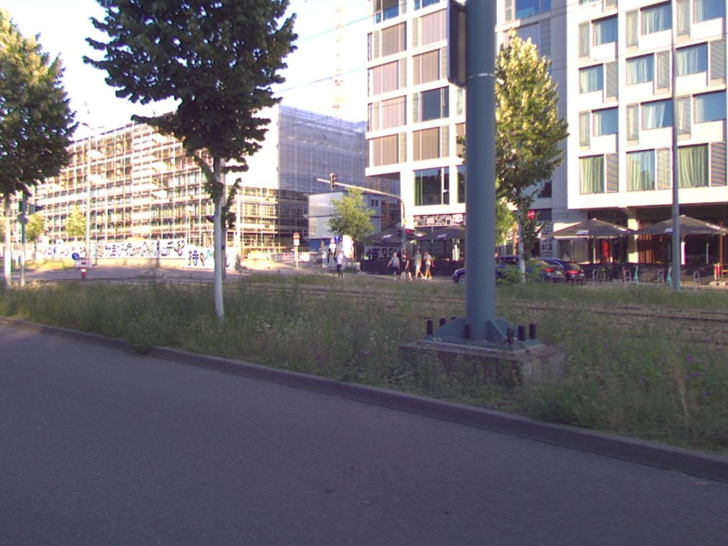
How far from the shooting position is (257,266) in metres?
60.7

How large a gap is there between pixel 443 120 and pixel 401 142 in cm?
445

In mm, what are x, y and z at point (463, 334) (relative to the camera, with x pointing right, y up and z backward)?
(1478, -885, -8821)

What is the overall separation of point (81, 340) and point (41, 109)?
9177mm

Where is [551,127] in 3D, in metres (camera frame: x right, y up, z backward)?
(5.57, 4.20, -17.25)

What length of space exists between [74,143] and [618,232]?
28.7 metres

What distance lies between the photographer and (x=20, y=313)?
12.0 meters

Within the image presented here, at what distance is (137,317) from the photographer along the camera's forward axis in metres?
9.59

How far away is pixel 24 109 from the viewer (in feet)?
51.3

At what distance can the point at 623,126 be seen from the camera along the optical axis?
35.5 meters

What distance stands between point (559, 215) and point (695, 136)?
9818mm

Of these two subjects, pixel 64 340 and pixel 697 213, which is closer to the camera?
pixel 64 340

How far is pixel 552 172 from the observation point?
17572mm

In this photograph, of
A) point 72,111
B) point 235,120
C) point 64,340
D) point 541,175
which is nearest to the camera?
point 235,120

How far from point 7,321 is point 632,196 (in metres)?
33.5

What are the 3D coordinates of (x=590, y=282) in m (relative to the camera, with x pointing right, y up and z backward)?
(6.60, -0.26, -17.24)

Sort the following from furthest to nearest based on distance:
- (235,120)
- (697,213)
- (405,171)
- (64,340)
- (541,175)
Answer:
1. (405,171)
2. (697,213)
3. (541,175)
4. (64,340)
5. (235,120)

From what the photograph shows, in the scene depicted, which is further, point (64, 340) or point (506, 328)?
point (64, 340)

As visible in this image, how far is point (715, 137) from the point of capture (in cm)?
3242

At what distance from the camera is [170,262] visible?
63.5m

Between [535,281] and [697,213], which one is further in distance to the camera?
[697,213]

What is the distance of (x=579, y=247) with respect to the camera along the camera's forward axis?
130 feet

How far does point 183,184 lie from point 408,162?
40.6 meters
